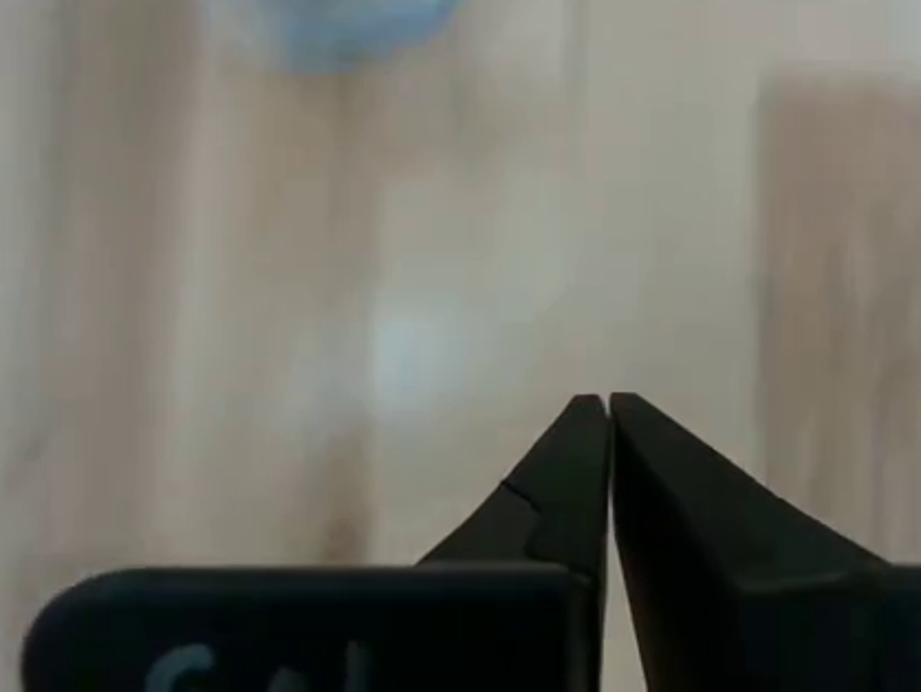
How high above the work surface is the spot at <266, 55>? about 0 cm
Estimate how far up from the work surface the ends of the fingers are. about 6 cm
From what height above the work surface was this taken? about 17 cm
